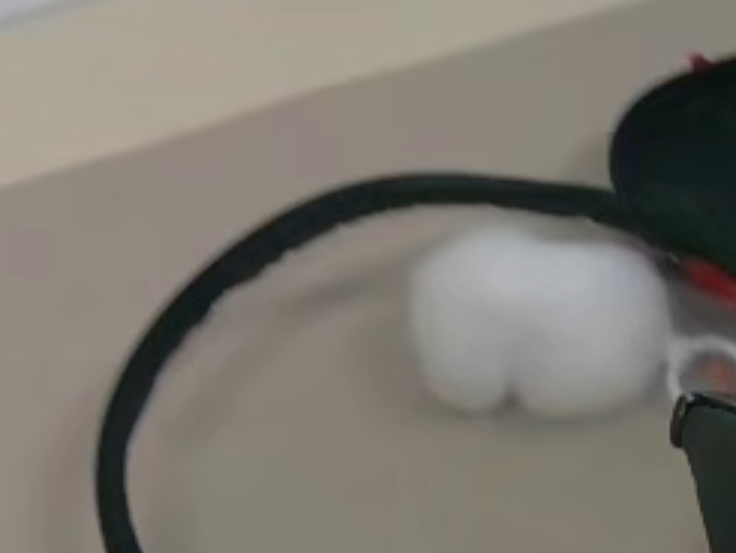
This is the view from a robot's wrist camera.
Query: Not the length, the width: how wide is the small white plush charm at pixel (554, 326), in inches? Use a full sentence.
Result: The true width of the small white plush charm at pixel (554, 326) is 1.8 inches.
